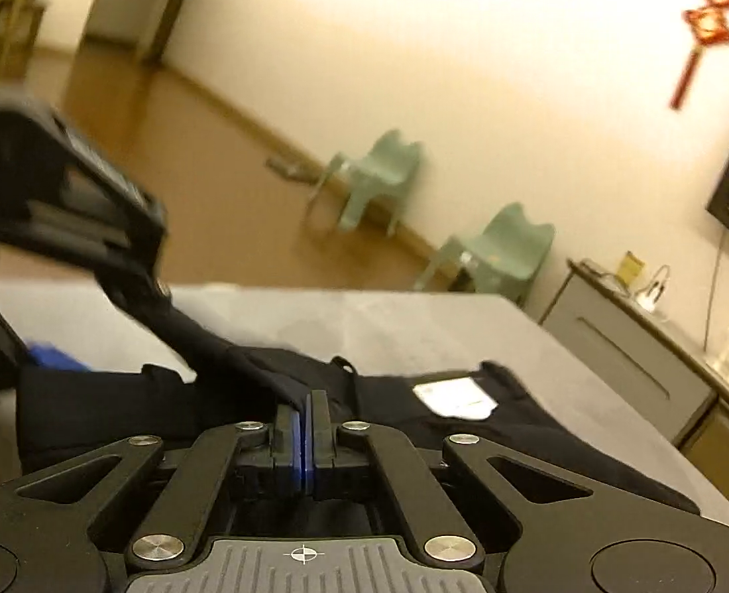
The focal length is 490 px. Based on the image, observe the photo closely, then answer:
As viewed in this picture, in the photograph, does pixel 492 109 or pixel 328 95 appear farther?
pixel 328 95

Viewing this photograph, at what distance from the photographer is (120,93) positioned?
2.792 meters

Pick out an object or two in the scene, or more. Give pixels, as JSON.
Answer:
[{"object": "dark garment", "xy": [531, 445]}]

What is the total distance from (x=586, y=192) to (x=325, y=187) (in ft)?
4.618

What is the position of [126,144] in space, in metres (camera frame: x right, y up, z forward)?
(-1.113, 0.727, 2.079)

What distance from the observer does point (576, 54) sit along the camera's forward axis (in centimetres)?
183.1

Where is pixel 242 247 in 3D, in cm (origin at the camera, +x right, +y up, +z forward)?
(-42.7, 17.3, 170.9)

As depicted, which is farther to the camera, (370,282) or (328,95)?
(328,95)

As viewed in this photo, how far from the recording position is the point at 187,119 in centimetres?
285.7

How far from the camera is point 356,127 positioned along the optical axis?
267.2cm

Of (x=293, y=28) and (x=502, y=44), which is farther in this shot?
(x=293, y=28)

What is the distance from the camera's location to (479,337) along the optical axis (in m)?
0.589

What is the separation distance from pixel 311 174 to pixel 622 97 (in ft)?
5.699

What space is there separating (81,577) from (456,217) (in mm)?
2292

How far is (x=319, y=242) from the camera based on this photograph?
205.4 centimetres

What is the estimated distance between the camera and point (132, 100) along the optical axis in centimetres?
276.0

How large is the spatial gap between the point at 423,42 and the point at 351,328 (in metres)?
2.343

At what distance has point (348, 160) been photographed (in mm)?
2316
